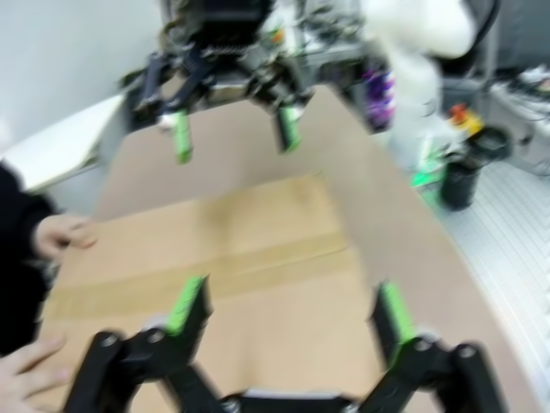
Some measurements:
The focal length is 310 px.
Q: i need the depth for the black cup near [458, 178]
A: 54.7 cm.
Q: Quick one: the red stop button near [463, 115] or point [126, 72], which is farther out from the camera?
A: Point [126, 72].
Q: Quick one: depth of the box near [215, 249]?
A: 30.0 cm.
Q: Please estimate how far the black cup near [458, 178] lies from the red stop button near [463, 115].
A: 26.1 cm.
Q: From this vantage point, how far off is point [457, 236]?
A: 54.1 cm.
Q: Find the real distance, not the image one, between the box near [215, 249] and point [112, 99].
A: 118.7 cm.
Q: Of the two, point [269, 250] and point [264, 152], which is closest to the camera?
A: Point [269, 250].
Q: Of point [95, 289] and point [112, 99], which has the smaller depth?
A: Point [95, 289].
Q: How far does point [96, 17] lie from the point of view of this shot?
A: 230.9 cm.
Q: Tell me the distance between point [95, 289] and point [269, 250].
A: 19.3 cm.
